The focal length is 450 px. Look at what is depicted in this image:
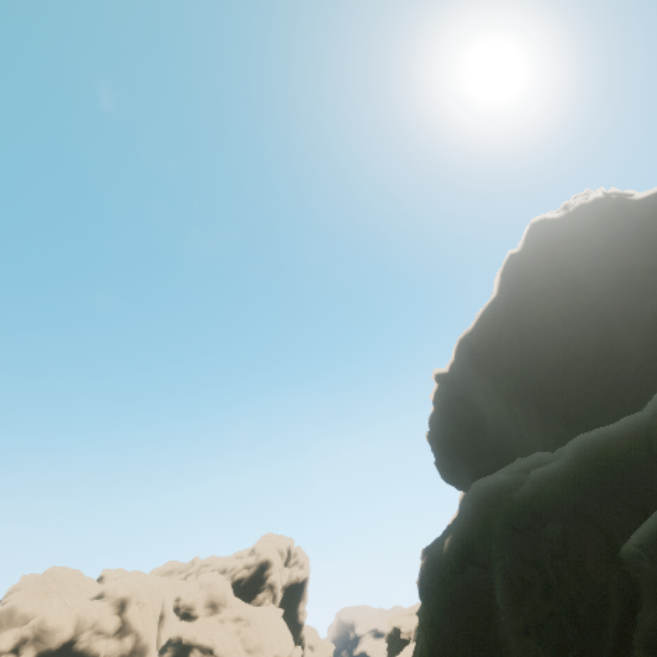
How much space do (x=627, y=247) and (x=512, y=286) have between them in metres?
10.1

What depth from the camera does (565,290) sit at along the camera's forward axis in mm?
38291

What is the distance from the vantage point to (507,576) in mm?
22320

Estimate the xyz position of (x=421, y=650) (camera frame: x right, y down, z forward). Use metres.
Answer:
(5.74, 19.54, 27.35)

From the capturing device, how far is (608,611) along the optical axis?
1996 centimetres

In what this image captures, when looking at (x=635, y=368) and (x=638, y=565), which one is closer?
(x=638, y=565)

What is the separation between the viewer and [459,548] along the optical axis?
83.9 feet

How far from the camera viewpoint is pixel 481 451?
4860cm

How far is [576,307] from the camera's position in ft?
124

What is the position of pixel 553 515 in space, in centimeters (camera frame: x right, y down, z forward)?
(1149, 951, 2250)

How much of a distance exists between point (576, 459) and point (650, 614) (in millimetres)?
7982

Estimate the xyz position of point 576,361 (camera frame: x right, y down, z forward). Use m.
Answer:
(21.48, 2.87, 37.66)

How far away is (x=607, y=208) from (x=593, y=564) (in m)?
31.9

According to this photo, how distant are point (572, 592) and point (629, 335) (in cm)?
2427

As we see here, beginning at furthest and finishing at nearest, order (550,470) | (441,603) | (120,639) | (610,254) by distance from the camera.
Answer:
(120,639), (610,254), (441,603), (550,470)

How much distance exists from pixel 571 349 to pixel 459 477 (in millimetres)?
24808

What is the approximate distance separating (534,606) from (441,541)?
7.45 m

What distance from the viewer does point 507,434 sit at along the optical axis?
4538 cm

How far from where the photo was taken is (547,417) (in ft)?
123

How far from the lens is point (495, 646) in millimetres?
24793

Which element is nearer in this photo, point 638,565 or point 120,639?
point 638,565

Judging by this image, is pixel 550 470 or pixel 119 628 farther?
pixel 119 628

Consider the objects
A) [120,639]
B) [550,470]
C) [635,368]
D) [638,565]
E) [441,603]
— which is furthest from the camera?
[120,639]
